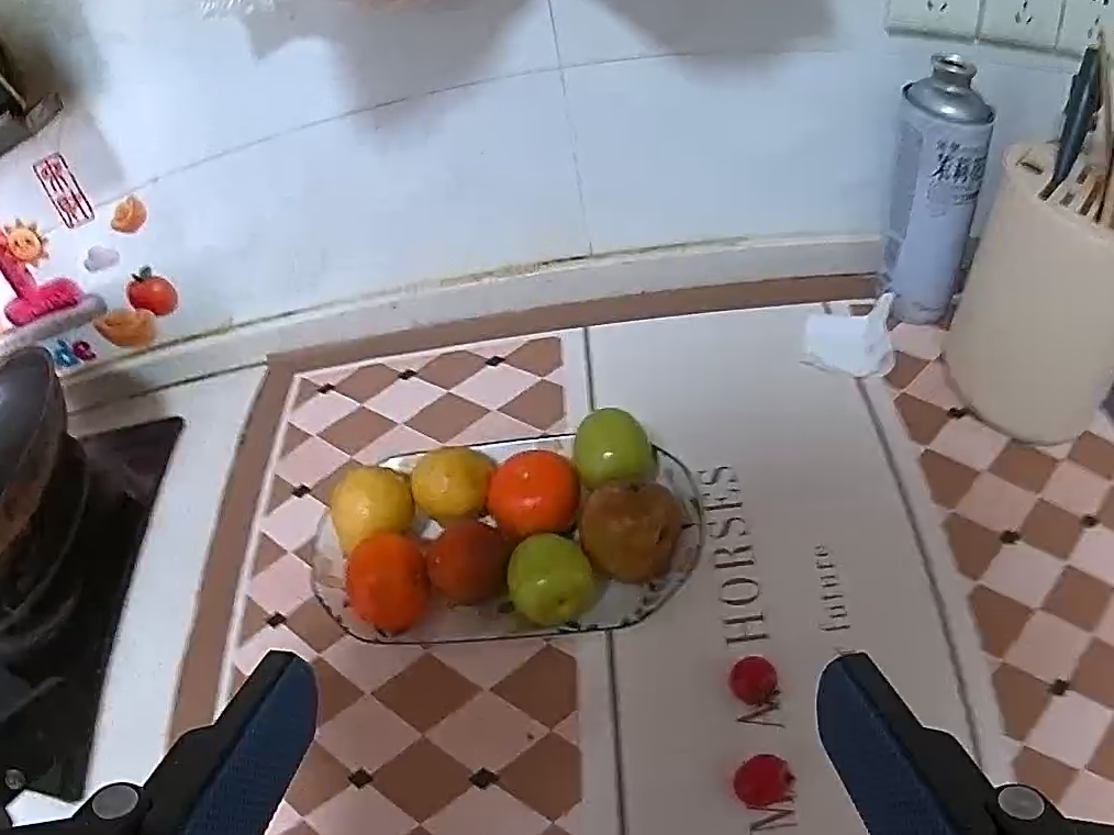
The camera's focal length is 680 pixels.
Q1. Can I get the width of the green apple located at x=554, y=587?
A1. 5.3 centimeters

